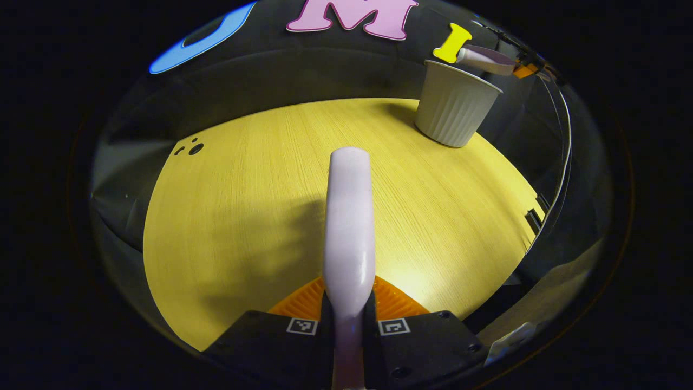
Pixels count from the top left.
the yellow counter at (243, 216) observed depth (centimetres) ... 23.1
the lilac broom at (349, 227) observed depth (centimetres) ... 11.6
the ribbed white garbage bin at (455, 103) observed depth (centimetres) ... 27.5
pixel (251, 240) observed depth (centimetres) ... 21.1
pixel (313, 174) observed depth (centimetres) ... 28.8
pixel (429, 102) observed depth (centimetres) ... 33.3
